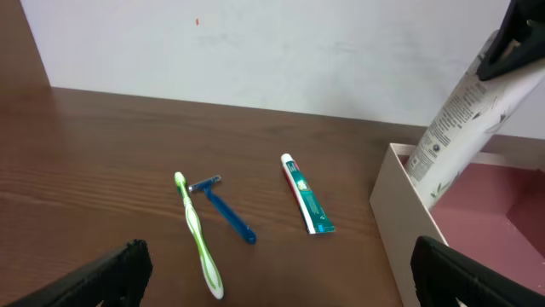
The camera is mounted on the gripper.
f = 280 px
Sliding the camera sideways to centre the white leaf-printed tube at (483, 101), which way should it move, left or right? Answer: right
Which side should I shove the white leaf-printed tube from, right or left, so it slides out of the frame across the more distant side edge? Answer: right
